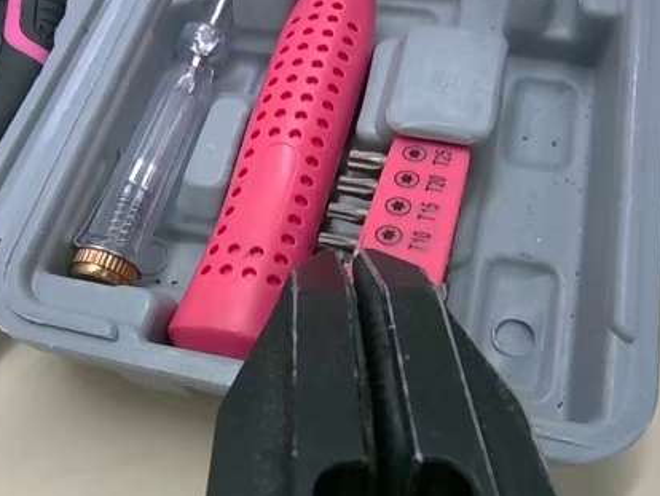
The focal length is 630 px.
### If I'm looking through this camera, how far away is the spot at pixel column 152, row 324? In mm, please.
111 millimeters

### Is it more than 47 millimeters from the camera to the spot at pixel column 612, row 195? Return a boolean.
true

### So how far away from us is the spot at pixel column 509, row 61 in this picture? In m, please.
0.154 meters

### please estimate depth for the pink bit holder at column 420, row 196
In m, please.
0.123 meters

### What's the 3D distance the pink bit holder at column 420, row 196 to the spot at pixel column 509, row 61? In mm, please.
53 millimeters

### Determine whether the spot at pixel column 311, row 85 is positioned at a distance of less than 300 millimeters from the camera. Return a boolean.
true

